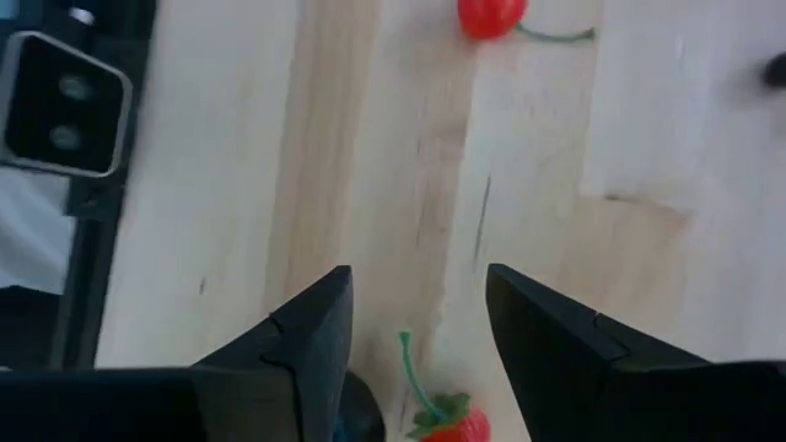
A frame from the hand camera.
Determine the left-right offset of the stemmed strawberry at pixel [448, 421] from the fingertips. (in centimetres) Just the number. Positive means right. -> 1.0
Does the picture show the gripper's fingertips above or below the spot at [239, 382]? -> above
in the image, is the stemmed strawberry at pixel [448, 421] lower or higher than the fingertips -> lower
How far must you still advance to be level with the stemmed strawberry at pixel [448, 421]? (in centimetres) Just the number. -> 1.2
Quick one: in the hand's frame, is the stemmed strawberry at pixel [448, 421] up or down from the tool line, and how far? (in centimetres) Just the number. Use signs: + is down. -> 6.2
